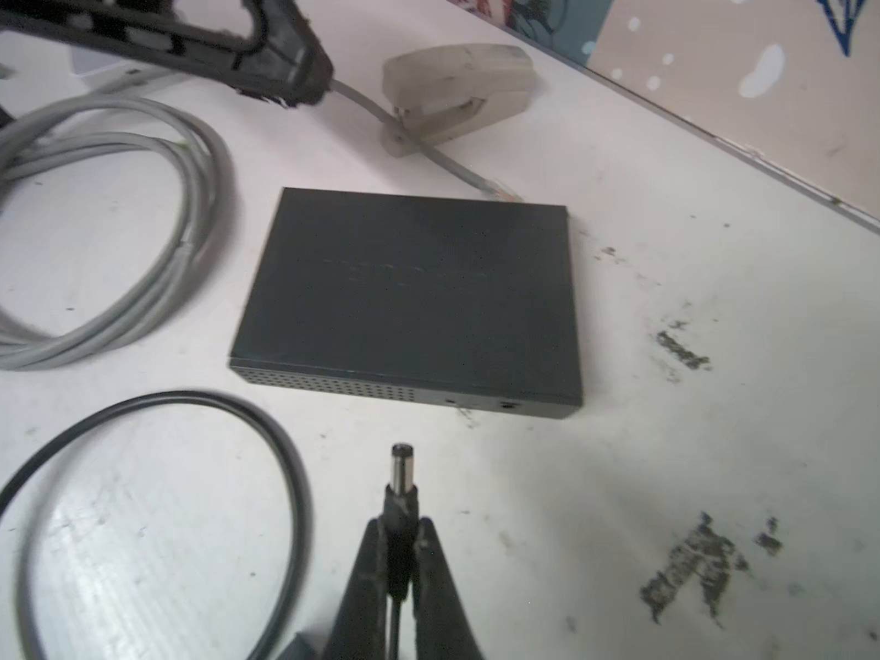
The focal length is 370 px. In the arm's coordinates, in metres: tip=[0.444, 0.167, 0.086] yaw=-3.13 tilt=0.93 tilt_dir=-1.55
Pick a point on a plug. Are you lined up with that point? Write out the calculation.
Plug: pixel (403, 474)
Spot straight below the gripper: (398, 529)
Error right in the picture ≈ 0.002 m
Error up in the picture ≈ 0.013 m
Picture right, in the arm's axes = (cos(yaw), sin(yaw)) = (cos(-3.13), sin(-3.13)) = (-1.000, -0.012)
Picture up, in the arm's axes = (-sin(yaw), cos(yaw)) = (0.012, -1.000)
Move = error right * picture right + error up * picture up = 0.002 * (-1.000, -0.012) + 0.013 * (0.012, -1.000) = (-0.002, -0.013) m
Goal = tip + move = (0.444, 0.167) + (-0.002, -0.013) = (0.442, 0.154) m
Length of the move = sqrt((-0.002)^2 + (-0.013)^2) = 0.013 m
Lined up (within 0.02 m)? 0.013 < 0.02, so yes
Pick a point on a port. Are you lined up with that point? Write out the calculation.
Port: pixel (507, 406)
Spot straight below the gripper: (398, 529)
Error right in the picture ≈ 0.051 m
Error up in the picture ≈ 0.047 m
Picture right, in the arm's axes = (cos(yaw), sin(yaw)) = (cos(-3.13), sin(-3.13)) = (-1.000, -0.012)
Picture up, in the arm's axes = (-sin(yaw), cos(yaw)) = (0.012, -1.000)
Move = error right * picture right + error up * picture up = 0.051 * (-1.000, -0.012) + 0.047 * (0.012, -1.000) = (-0.050, -0.048) m
Goal = tip + move = (0.444, 0.167) + (-0.050, -0.048) = (0.394, 0.119) m
Length of the move = sqrt((-0.050)^2 + (-0.048)^2) = 0.069 m
Lined up (within 0.02 m)? 0.069 >= 0.02, so no
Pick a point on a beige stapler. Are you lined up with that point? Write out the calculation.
Beige stapler: pixel (457, 86)
Spot straight below the gripper: (398, 529)
Error right in the picture ≈ 0.038 m
Error up in the picture ≈ 0.229 m
Picture right, in the arm's axes = (cos(yaw), sin(yaw)) = (cos(-3.13), sin(-3.13)) = (-1.000, -0.012)
Picture up, in the arm's axes = (-sin(yaw), cos(yaw)) = (0.012, -1.000)
Move = error right * picture right + error up * picture up = 0.038 * (-1.000, -0.012) + 0.229 * (0.012, -1.000) = (-0.035, -0.229) m
Goal = tip + move = (0.444, 0.167) + (-0.035, -0.229) = (0.409, -0.062) m
Length of the move = sqrt((-0.035)^2 + (-0.229)^2) = 0.232 m
Lined up (within 0.02 m)? 0.232 >= 0.02, so no
